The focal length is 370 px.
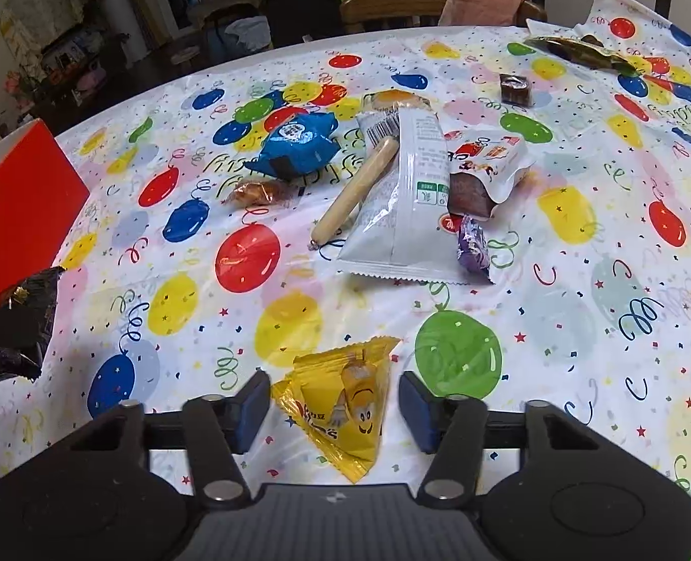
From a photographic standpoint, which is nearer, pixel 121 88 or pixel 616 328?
pixel 616 328

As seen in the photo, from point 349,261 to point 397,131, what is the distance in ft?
0.31

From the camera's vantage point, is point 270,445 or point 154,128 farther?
point 154,128

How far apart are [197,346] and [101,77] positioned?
4.12 m

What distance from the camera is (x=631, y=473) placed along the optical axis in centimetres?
4.8

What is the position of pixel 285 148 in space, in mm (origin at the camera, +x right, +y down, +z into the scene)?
(-41, -91, 247)

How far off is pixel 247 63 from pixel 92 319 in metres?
0.43

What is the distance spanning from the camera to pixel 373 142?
231 millimetres

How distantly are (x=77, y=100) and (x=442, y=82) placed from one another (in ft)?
11.67

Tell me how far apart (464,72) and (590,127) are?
163 millimetres

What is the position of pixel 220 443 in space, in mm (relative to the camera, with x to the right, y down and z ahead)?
(-26, 34, 70)

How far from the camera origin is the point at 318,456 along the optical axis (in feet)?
0.52

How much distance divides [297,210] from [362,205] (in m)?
0.06

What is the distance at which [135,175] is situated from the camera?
33.4 centimetres

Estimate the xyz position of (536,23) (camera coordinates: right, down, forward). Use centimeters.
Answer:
(32.3, -43.1, 46.0)

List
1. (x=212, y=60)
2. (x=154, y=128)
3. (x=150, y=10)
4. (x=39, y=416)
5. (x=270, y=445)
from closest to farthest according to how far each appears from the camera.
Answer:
1. (x=270, y=445)
2. (x=39, y=416)
3. (x=154, y=128)
4. (x=212, y=60)
5. (x=150, y=10)

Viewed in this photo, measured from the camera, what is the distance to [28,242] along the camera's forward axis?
249mm

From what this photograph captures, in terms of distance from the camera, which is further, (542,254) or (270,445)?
(542,254)

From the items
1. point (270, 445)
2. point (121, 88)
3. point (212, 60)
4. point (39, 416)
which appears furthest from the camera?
point (121, 88)

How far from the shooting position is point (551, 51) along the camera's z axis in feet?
1.31

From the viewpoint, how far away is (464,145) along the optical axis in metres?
0.24

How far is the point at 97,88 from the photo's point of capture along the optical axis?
275.2 cm

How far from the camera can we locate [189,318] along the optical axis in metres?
0.22
